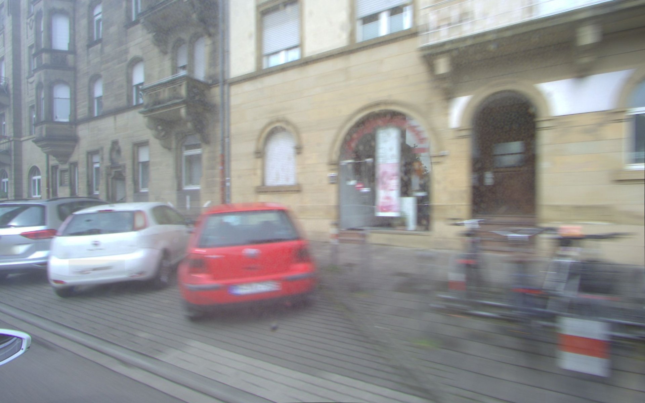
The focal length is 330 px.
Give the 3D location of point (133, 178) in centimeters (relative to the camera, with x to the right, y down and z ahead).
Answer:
(-867, -127, 1506)

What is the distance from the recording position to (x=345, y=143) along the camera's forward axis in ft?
33.0

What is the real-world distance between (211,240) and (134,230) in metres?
2.09

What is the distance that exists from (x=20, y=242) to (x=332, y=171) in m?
7.03

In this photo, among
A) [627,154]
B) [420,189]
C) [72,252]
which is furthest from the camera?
[420,189]

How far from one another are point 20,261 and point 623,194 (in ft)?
37.2

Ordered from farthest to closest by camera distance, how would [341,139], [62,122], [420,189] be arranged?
[62,122] > [341,139] > [420,189]

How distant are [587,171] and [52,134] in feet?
73.8

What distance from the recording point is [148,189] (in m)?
14.8

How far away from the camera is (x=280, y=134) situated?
10.9m

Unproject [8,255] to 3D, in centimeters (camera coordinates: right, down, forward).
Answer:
(-571, 84, 600)

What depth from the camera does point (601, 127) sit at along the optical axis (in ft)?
21.3

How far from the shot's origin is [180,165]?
13.5 m

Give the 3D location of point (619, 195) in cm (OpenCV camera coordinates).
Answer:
(573, -22, 636)

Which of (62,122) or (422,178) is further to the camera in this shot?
(62,122)

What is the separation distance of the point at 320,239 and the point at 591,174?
6516 mm

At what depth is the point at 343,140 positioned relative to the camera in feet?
31.1

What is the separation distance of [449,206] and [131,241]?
6.72 meters

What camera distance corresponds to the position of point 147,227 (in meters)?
5.58

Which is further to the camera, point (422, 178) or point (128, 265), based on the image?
point (422, 178)

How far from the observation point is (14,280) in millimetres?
6822

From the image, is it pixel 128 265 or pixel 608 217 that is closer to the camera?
pixel 128 265

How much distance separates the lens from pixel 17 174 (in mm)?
21289
